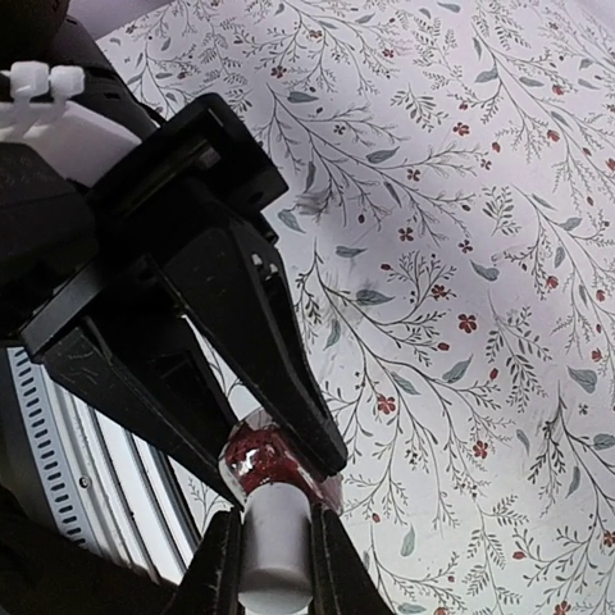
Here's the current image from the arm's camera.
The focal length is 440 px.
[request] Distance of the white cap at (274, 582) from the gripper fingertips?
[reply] About 2.6 centimeters
